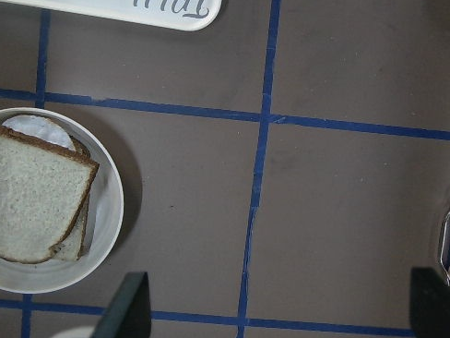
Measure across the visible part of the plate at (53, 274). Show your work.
Actual size ≈ 19.8 cm
Edges: (35, 109), (35, 293)
Size in the image = 293 - 109 = 184 px
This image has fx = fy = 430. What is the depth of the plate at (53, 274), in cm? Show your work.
Distance = focal length · actual size / size in the image = 430 · 19.8 / 184 = 46.3 cm
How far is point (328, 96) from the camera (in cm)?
47.1
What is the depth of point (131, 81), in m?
0.462
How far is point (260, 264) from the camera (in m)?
0.486
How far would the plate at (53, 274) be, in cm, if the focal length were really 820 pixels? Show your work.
Distance = focal length · actual size / size in the image = 820 · 19.8 / 184 = 88.2 cm
